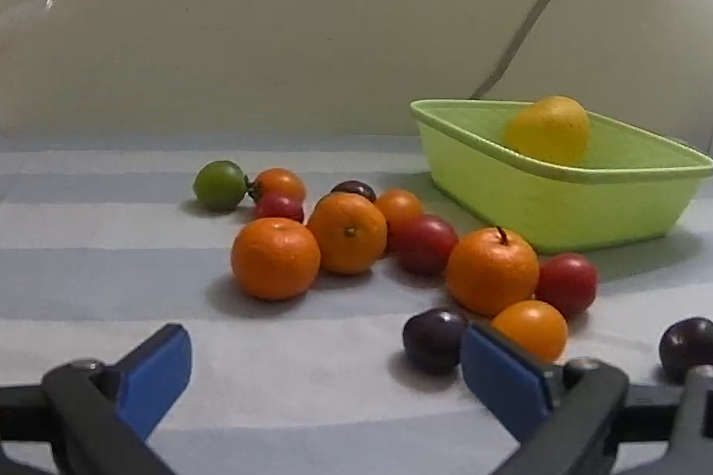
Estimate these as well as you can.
Before the grasp: does the green tomato at [220, 189] fit within a 0.7 inches grip aperture? Yes or no?
No
Which of the two, the green tomato at [220, 189] or the green tray at [636, 182], is further from the camera? Answer in a sentence.
The green tomato is farther.
Could you tell me how far apart the green tomato at [220, 189] and the striped cloth at [13, 257] really are? Tell me briefly.
Roughly 4.8 inches in a straight line.
What's the camera's distance to the striped cloth? Tell me briefly.
Approximately 9.9 inches.
